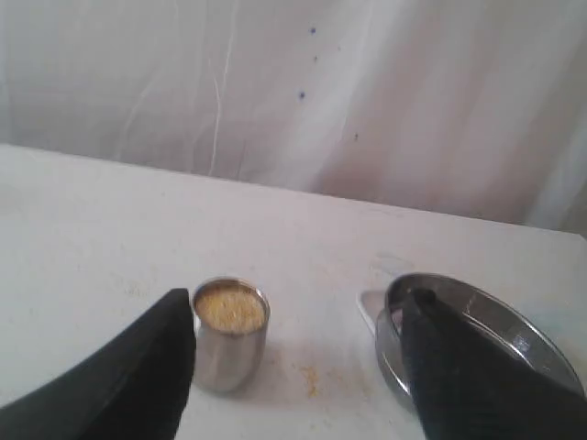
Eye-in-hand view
How far do you reckon the point at <291, 18> is from the sieve seen at <514, 322>? Answer in a sentence.
The real-world distance between the point at <291, 18> and the sieve seen at <514, 322> is approximately 0.533 m.

What distance is the sieve seen at <514, 322> from the camera at? Answer in a sentence.
The camera depth at the sieve seen at <514, 322> is 0.529 m.

Judging from the image, how far is the point at <336, 221> from the point at <60, 192>? Answer in a sentence.
Measured in 3D, the distance from the point at <336, 221> to the point at <60, 192> is 0.397 m.

Camera distance of the point at <60, 192>? Answer in a sentence.
The depth of the point at <60, 192> is 0.595 m.

The point at <561, 32> farther than the point at <26, 274> by? Answer in a sentence.
The camera's distance to the point at <561, 32> is greater than its distance to the point at <26, 274> by 0.314 m.

What's the distance to the point at <510, 111> from the camera position? Answer in a sentence.
The point at <510, 111> is at a depth of 0.827 m.

